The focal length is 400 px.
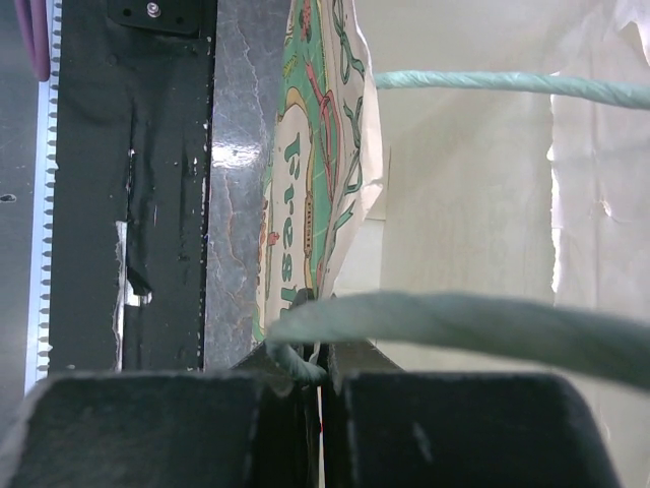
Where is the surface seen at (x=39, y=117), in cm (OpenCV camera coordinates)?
(-22.2, -10.0, 30.7)

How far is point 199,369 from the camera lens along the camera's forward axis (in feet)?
1.09

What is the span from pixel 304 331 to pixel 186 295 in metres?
0.25

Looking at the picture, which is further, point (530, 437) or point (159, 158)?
point (159, 158)

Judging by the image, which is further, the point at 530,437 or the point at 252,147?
the point at 252,147

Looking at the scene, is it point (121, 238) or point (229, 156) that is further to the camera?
point (229, 156)

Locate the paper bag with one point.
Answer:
(314,202)

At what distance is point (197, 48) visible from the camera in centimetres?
33.6

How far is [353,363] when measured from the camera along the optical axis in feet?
0.27

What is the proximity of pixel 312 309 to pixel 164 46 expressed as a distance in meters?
0.31

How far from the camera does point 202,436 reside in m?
0.03

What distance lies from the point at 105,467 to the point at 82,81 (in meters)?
0.36

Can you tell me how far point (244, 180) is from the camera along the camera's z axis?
13.57 inches

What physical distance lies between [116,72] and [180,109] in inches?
2.21

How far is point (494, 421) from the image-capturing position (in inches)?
1.26

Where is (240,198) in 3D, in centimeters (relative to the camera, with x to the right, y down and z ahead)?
(-7.2, -4.0, 34.3)

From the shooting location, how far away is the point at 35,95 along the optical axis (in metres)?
0.31

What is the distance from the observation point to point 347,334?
10.2cm
